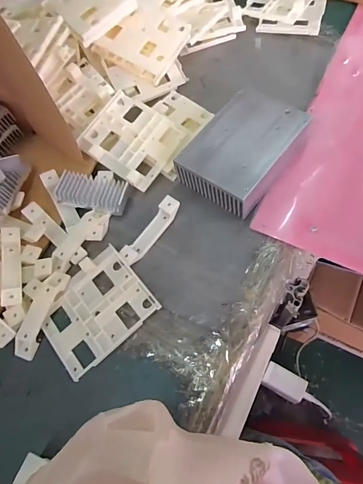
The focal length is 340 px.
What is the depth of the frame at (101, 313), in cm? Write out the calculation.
Endpoints: (50, 345), (136, 275)
Real size: about 13.8 cm
Size in pixels = sqrt((136 - 50)^2 + (345 - 275)^2) = 111 px
Depth = focal length * real size / size in pixels = 340 * 13.8 / 111 = 42.3 cm
